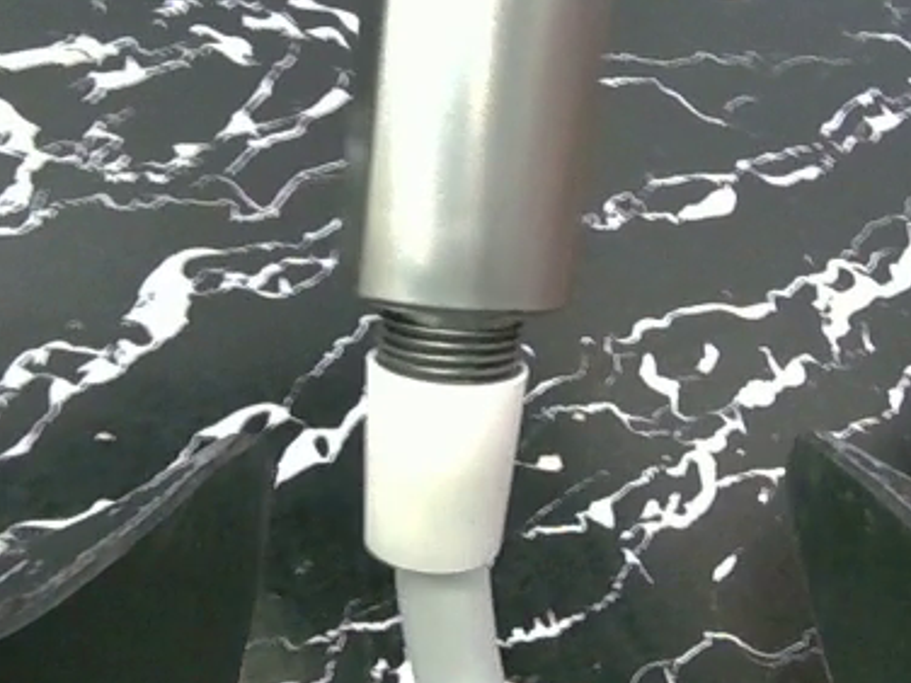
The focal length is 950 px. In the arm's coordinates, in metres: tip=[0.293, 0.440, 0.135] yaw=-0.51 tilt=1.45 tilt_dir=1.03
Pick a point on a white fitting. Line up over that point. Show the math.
White fitting: pixel (439, 437)
Spot straight below the gripper: (521, 451)
Offset right in the picture ≈ -0.015 m
Offset up in the picture ≈ -0.007 m
Picture right, in the arm's axes = (cos(yaw), sin(yaw)) = (cos(-0.51), sin(-0.51)) = (0.873, -0.488)
Picture up, in the arm's axes = (-sin(yaw), cos(yaw)) = (0.488, 0.873)
Move = offset right × picture right + offset up × picture up = -0.015 × (0.873, -0.488) + (-0.007) × (0.488, 0.873) = (-0.017, 0.001) m
Target = tip + move = (0.293, 0.440) + (-0.017, 0.001) = (0.276, 0.441) m
Distance to move = √((-0.017)² + 0.001²) = 0.017 m
Lined up already (within 0.02 m)? 0.017 < 0.02, so yes
